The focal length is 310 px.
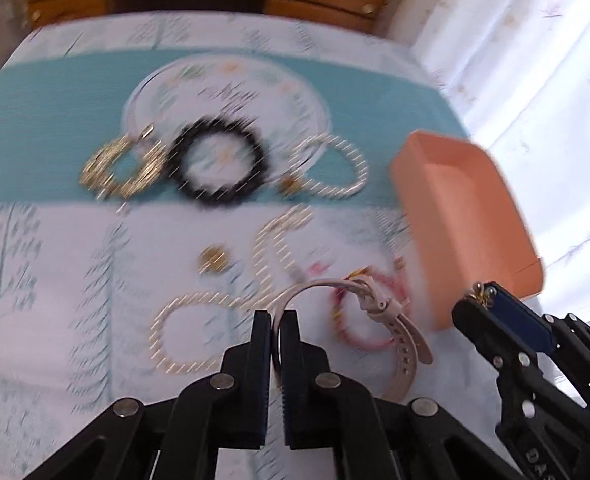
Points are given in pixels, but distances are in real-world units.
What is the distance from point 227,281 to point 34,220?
0.551 ft

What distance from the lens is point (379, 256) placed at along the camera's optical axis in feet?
0.822

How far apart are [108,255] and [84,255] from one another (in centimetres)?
2.0

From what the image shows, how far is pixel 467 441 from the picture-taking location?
5.3 centimetres

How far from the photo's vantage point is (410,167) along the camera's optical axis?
0.269 meters

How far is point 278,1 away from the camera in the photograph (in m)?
0.731

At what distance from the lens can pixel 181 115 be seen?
0.264m

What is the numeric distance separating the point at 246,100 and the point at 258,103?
0.040ft

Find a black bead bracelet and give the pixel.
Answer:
(216, 166)

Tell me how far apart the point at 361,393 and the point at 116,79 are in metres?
0.357

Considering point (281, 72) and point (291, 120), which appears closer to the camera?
point (291, 120)

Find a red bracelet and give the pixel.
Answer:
(361, 321)

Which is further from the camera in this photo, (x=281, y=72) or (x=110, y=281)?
(x=281, y=72)

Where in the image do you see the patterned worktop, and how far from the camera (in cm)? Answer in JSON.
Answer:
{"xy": [30, 270], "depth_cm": 16.9}

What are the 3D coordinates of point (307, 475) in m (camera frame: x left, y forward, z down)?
(-0.011, 0.164, 0.156)

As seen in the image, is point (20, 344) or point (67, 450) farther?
point (20, 344)

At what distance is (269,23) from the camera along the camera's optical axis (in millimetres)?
383

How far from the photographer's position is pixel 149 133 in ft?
0.809

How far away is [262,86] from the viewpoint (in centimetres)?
30.9

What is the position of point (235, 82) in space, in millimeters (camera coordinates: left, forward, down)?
(62, 301, -169)
